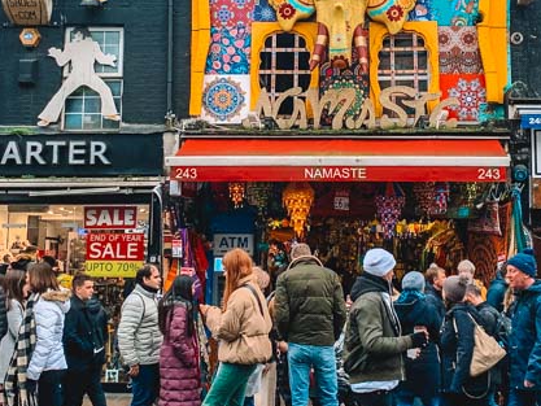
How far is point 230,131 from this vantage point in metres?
15.7

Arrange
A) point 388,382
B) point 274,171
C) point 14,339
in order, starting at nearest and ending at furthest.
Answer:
point 388,382 < point 14,339 < point 274,171

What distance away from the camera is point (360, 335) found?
741 cm

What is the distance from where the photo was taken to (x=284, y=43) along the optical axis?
16.5 metres

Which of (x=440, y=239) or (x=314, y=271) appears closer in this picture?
(x=314, y=271)

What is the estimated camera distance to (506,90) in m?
15.8

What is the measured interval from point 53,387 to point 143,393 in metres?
1.83

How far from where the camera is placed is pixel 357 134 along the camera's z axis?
15421 millimetres

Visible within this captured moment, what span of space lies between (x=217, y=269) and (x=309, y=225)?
1689 millimetres

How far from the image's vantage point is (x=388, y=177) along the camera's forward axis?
14.4 m

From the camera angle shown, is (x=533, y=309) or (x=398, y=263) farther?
(x=398, y=263)

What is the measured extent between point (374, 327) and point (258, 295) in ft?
5.04

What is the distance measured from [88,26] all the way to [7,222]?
136 inches

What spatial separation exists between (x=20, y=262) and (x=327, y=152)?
5.32m

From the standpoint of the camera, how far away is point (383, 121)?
1564 centimetres

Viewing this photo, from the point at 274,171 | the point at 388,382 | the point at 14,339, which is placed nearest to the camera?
the point at 388,382

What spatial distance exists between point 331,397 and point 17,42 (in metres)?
9.73

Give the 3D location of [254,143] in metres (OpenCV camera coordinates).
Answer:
(-0.24, -0.92, 15.46)

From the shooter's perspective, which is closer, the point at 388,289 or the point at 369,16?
the point at 388,289

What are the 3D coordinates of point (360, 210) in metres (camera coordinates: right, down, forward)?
(1.46, 0.12, 16.50)

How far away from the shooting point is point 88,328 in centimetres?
1080

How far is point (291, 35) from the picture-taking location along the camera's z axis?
54.1 feet

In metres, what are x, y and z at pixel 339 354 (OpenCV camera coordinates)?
(0.72, 1.58, 10.68)
